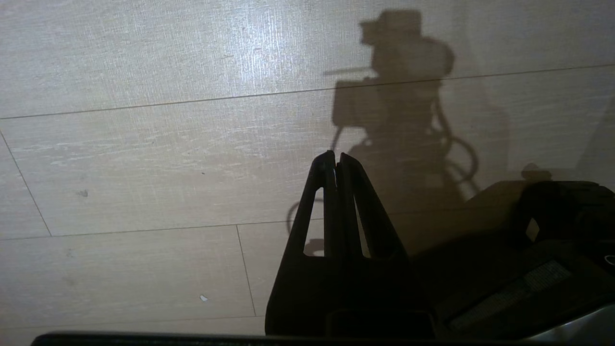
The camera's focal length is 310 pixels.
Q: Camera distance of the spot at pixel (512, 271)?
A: 30.1 cm.
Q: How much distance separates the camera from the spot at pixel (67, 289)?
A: 55.8 cm.
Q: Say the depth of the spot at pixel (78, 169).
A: 46.4 cm.
